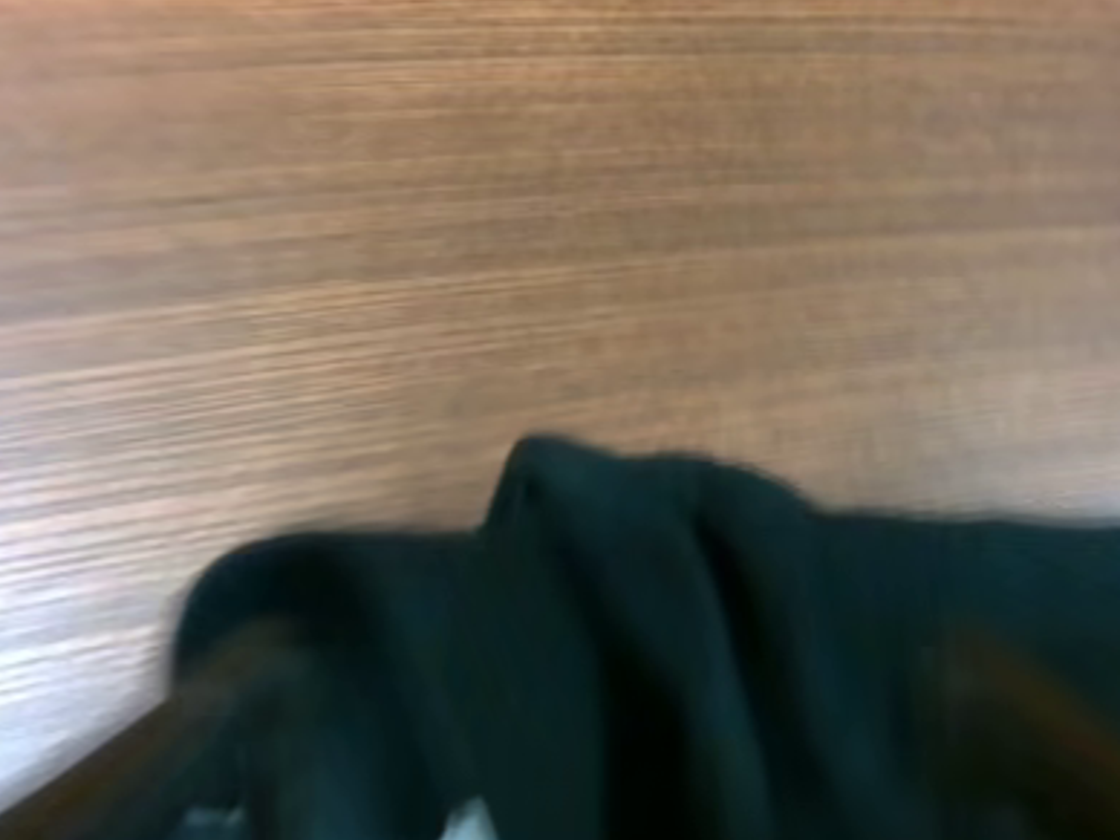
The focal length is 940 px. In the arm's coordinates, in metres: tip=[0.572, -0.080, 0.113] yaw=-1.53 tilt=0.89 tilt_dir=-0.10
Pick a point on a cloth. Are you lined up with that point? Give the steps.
Cloth: pixel (624, 665)
Spot straight below the gripper: (519, 713)
Gap right in the picture ≈ 0.022 m
Gap up in the picture ≈ 0.011 m
Picture right, in the arm's axes = (cos(yaw), sin(yaw)) = (cos(-1.53), sin(-1.53)) = (0.041, -0.999)
Picture up, in the arm's axes = (-sin(yaw), cos(yaw)) = (0.999, 0.041)
Move = gap right * picture right + gap up * picture up = 0.022 * (0.041, -0.999) + 0.011 * (0.999, 0.041) = (0.012, -0.022) m
Target = tip + move = (0.572, -0.080) + (0.012, -0.022) = (0.584, -0.102) m
Length of the move = sqrt(0.012^2 + (-0.022)^2) = 0.025 m
Lined up (within 0.02 m)? 0.025 >= 0.02, so no
